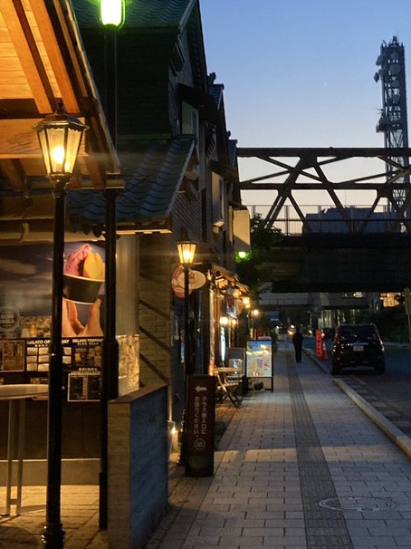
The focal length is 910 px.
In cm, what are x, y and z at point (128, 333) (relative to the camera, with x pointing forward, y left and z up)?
(1405, 118, -89)

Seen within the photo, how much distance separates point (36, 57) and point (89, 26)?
12.5 meters

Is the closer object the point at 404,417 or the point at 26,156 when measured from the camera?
the point at 26,156

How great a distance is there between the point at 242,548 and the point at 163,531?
100 centimetres

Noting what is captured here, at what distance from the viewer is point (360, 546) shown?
8.00m

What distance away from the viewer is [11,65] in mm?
7067

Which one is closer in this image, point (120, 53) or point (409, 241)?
point (120, 53)

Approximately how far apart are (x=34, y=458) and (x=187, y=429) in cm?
192

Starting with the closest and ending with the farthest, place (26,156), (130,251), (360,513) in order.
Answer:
(26,156), (360,513), (130,251)

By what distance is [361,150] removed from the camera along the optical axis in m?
42.7

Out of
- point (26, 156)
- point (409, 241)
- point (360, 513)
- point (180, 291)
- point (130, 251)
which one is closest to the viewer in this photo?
point (26, 156)

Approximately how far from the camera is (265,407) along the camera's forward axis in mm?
22018

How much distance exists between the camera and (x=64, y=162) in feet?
20.4

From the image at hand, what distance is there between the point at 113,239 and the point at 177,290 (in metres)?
7.28

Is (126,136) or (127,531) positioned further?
(126,136)

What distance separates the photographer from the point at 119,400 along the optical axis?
7776 mm

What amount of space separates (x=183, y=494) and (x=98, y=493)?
1.00m

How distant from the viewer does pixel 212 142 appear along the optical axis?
27499 millimetres

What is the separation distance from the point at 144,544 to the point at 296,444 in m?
6.85

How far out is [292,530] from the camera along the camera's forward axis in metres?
8.71

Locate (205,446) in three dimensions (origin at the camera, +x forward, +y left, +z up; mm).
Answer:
(11823, 0, -2158)

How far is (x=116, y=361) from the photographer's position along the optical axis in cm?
968

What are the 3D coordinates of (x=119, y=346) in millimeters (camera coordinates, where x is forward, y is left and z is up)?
(12827, 1185, -985)
